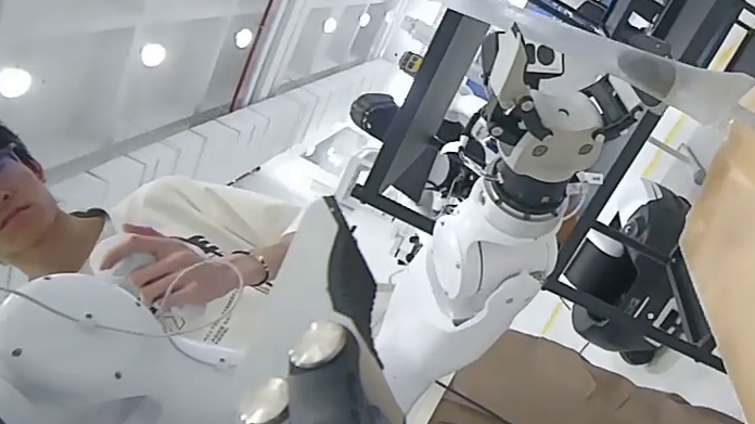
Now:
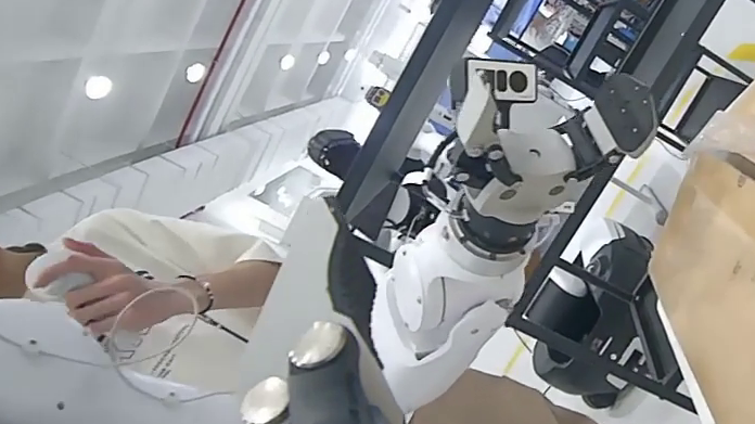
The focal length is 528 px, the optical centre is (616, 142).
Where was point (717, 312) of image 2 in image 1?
[747, 293]
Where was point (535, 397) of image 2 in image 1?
[572, 357]
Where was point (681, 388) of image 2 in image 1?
[716, 352]
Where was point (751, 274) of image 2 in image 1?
out of view
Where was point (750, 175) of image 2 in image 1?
out of view
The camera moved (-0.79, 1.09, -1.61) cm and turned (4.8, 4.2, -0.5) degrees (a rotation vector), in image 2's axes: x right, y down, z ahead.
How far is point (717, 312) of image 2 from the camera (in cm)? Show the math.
In image 1: (747, 293)
Lens distortion: small
Without the rotation = (747, 293) rotated by (-4.8, -4.2, 0.5) degrees = (708, 340)
Disparity in y = 340 - 312 = 28 px
Pixels from centre = 340 - 142 = 198 px
Depth = (focal length * move down - pixels from centre * move ahead) / disparity = (528 * 1.09 - 198 * (-1.61)) / 28 = (575.52 - (-318.78)) / 28 = 894.3 / 28 = 31.9 cm
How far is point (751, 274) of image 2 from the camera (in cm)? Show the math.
In image 1: out of view, so can't triangulate
Depth ≈ 29.1 cm
